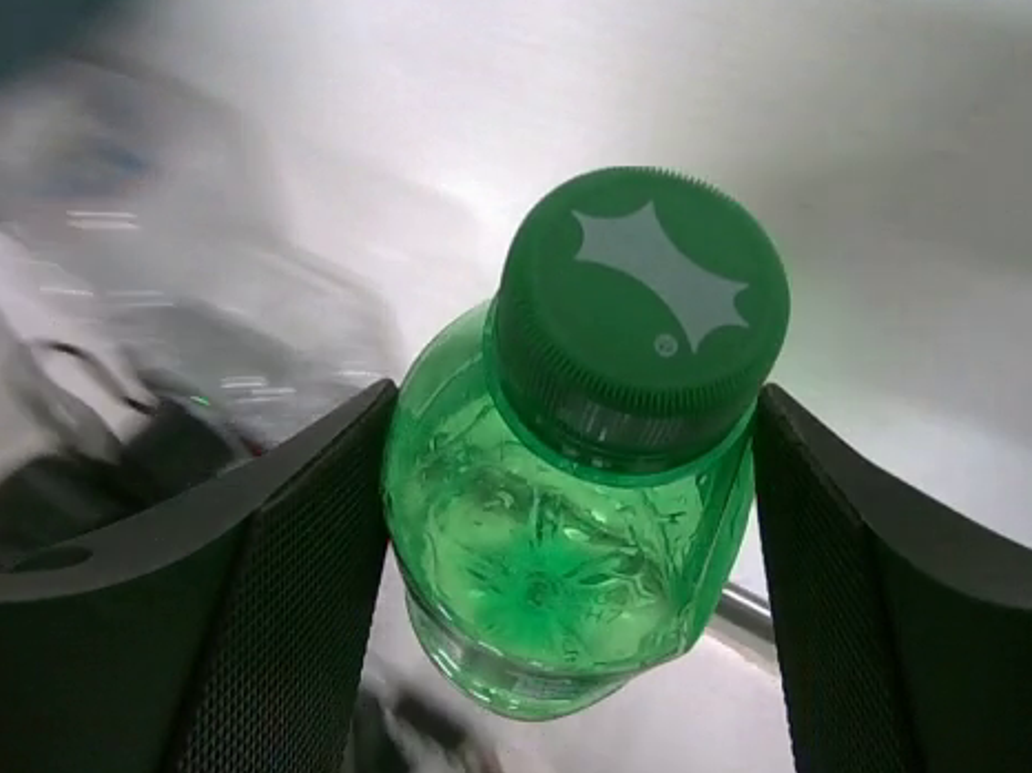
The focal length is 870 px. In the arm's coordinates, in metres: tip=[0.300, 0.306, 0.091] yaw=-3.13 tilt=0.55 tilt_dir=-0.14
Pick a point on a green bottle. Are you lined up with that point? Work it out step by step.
Green bottle: at (561, 534)
Where the gripper would land: (769, 164)
Offset right in the picture ≈ 0.019 m, after correcting for the viewing angle (in raw pixels, the point is left of the landing spot)
Offset up in the picture ≈ 0.022 m, after correcting for the viewing angle (in raw pixels, the point is below the landing spot)
Picture right, in the arm's axes = (cos(yaw), sin(yaw)) = (cos(-3.13), sin(-3.13)) = (-1.000, -0.012)
Picture up, in the arm's axes = (-sin(yaw), cos(yaw)) = (0.012, -1.000)
Move = offset right × picture right + offset up × picture up = 0.019 × (-1.000, -0.012) + 0.022 × (0.012, -1.000) = (-0.019, -0.022) m
Target = tip + move = (0.300, 0.306) + (-0.019, -0.022) = (0.281, 0.284) m
Distance to move = √((-0.019)² + (-0.022)²) = 0.029 m
Lined up (within 0.02 m)? 0.029 ≥ 0.02, so no
